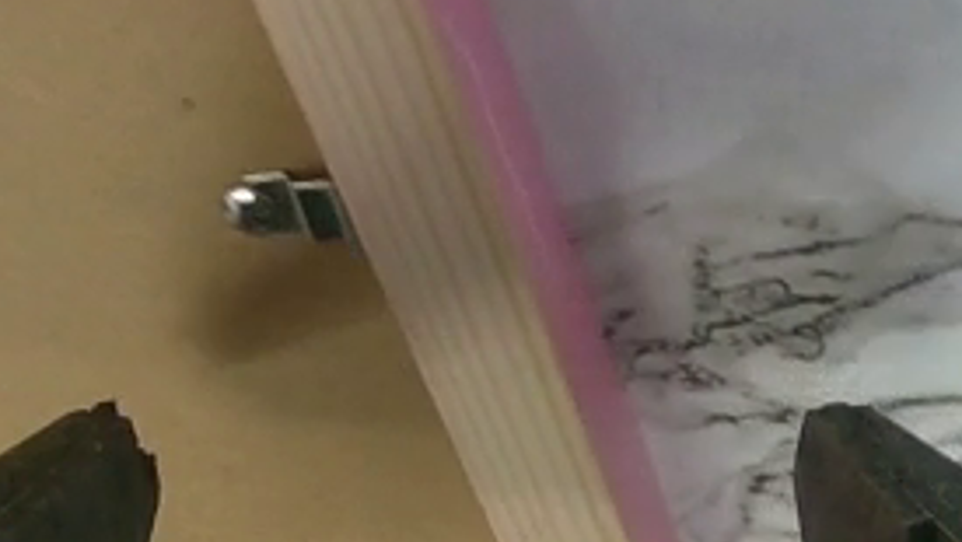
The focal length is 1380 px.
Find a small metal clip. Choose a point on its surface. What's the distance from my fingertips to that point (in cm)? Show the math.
Where the fingertips would meet: pixel (470, 441), depth ≈ 14.9 cm
Small metal clip: pixel (274, 201), depth ≈ 15.1 cm
Ahead = object depth − fingertip depth = 15.1 − 14.9 = 0.2 cm
Right of the fingertips ≈ -2.2 cm
Down from the fingertips ≈ -2.6 cm
Total distance = √(ahead² + right² + down²) = √(0.2² + (-2.2)² + (-2.6)²) = 3.4 cm
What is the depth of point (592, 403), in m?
0.160
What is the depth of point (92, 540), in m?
0.130
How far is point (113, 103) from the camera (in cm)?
14.9
